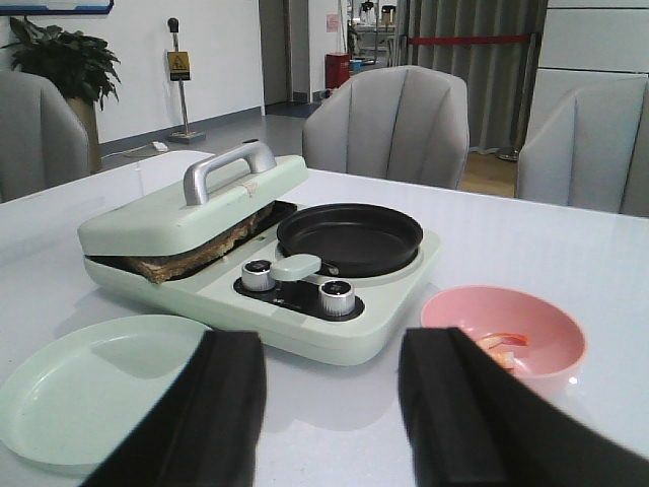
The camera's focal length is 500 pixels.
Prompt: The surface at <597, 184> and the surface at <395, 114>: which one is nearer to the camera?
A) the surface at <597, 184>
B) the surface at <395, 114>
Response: A) the surface at <597, 184>

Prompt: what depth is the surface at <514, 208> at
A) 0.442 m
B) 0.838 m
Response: B) 0.838 m

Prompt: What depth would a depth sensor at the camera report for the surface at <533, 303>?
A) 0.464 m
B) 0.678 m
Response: A) 0.464 m

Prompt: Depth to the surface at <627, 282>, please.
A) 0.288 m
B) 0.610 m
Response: B) 0.610 m

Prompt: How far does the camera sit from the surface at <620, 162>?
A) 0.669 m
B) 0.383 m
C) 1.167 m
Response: C) 1.167 m

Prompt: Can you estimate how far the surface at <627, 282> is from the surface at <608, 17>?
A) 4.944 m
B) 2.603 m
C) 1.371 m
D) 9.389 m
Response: B) 2.603 m

